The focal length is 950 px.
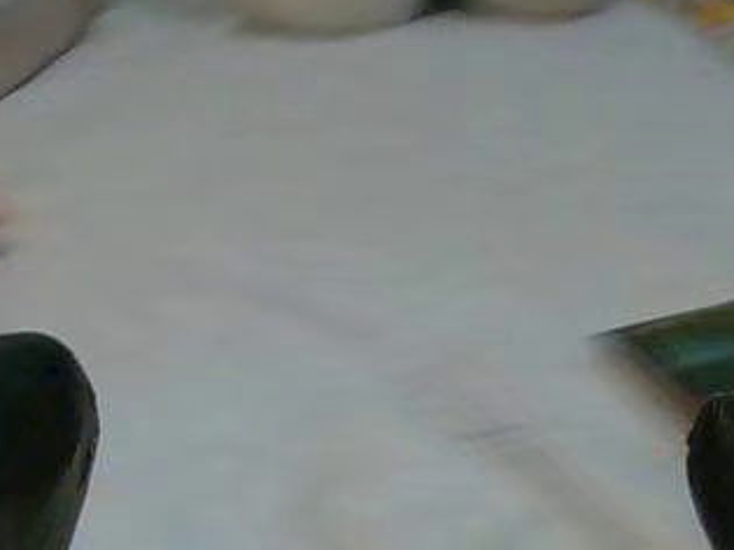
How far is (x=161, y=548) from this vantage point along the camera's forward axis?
1.203 feet

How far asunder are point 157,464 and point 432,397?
0.436 ft

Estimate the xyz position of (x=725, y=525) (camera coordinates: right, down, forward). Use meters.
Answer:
(0.037, 0.026, 0.100)

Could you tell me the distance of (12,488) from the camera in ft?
0.248

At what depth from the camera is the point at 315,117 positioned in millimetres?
881

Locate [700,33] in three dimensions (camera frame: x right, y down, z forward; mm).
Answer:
(358, -258, 1065)

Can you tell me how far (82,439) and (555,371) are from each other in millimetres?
391

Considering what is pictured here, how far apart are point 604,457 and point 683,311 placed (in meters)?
0.153

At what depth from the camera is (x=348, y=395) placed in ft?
1.507

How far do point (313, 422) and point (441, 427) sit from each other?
60 mm

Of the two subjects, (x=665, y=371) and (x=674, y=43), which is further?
(x=674, y=43)

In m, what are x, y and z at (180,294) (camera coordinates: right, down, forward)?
(-0.113, 0.013, 0.569)

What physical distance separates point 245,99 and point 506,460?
2.000 ft

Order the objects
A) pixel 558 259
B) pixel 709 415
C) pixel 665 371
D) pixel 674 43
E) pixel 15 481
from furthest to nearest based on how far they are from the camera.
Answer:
1. pixel 674 43
2. pixel 558 259
3. pixel 665 371
4. pixel 709 415
5. pixel 15 481

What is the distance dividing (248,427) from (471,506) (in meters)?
0.115

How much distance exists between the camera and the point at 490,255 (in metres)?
0.602

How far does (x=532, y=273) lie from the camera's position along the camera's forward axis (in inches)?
22.60

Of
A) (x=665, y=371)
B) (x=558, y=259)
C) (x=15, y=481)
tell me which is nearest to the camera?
(x=15, y=481)

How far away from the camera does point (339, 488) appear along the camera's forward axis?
1.302ft

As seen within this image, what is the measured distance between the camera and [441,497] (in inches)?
15.24

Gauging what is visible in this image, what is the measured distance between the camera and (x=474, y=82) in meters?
0.954

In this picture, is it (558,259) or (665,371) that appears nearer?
(665,371)

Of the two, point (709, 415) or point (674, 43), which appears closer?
point (709, 415)
